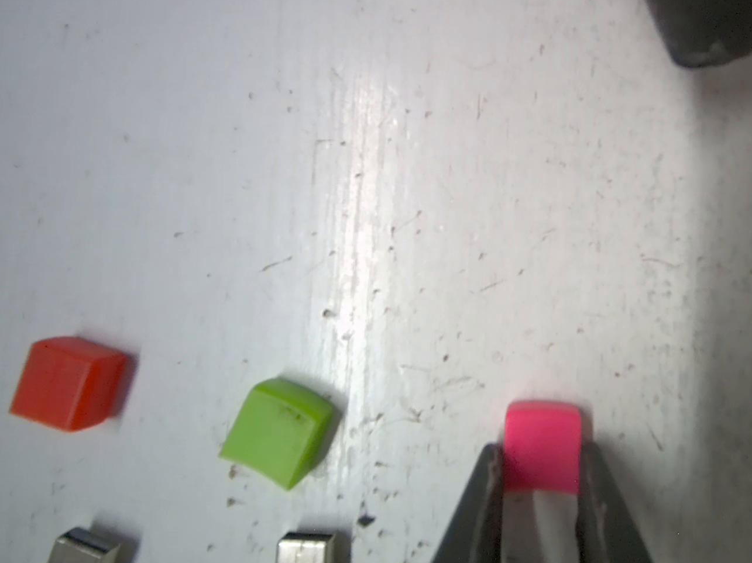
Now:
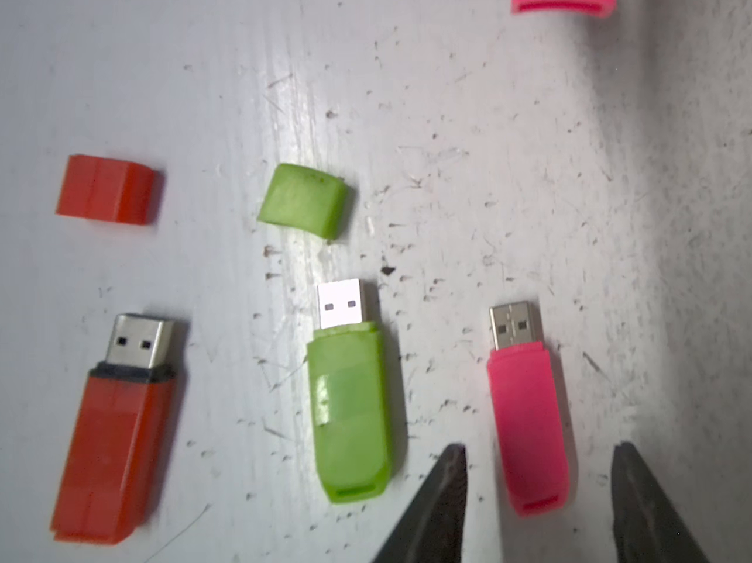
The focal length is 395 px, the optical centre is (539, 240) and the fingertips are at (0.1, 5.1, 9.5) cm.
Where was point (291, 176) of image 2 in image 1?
[265, 406]
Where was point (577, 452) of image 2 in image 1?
out of view
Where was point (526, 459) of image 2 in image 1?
out of view
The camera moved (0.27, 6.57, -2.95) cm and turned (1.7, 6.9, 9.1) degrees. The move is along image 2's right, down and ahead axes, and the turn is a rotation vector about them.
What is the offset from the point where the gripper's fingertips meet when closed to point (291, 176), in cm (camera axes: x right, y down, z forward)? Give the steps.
In image 1: (265, 406)
Lens distortion: small
With the camera's turn undone = (265, 406) rotated by (-1.7, -6.9, -9.1) degrees = (218, 487)
Shift in y = 487 - 176 = 311 px
Pixels from centre = 487 - 240 = 247 px
Depth = (focal length * move down - pixels from centre * move ahead) / shift = (395 * 6.57 - 247 * (-2.95)) / 311 = (2595.15 - (-728.65)) / 311 = 3323.8 / 311 = 10.7 cm
Right of the camera = (x - centre x) * depth / focal length = (291 - 539) * 10.7 / 395 = -6.7 cm
Down from the camera = (y - centre y) * depth / focal length = (176 - 240) * 10.7 / 395 = -1.7 cm
Offset = (right, down, depth) - fingertips = (-6.7, -1.7, 10.7) - (0.1, 5.1, 9.5) = (-6.8, -6.8, 1.2) cm
Between the fingers? no
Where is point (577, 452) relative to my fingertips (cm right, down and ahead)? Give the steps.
In image 1: out of view, so can't triangulate
Depth ≈ 12.1 cm
Right of the camera ≈ 1.2 cm
Down from the camera ≈ 6.1 cm
Offset = (right, down, depth) - fingertips = (1.2, 6.1, 12.1) - (0.1, 5.1, 9.5) = (1.1, 1.0, 2.6) cm
Between the fingers? no
